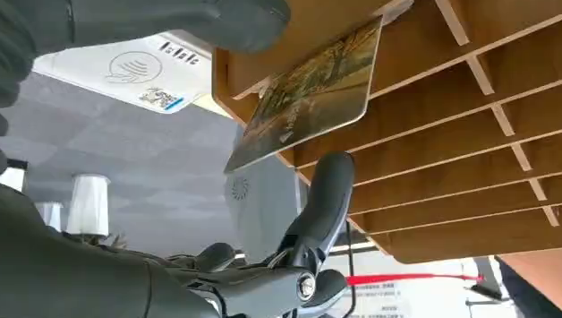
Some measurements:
Depth estimate for pixel (449, 81), please. Reply in plain English. Its depth is about 160mm.
Compute the depth of pixel (418, 45) in camera coordinates. Reply in plain English. The camera is 145mm from pixel (418, 45).
Work out how far pixel (430, 49) is from the camera's viewpoint. Reply in plain English. Roughly 141mm from the viewpoint.
Pixel (489, 203): less than 100mm from camera? Return a boolean. False
the depth at pixel (509, 176)? Reply in plain English. Estimated at 180mm.
Out of pixel (428, 64) and pixel (393, 292), which is closer in? Reply in plain English. pixel (428, 64)
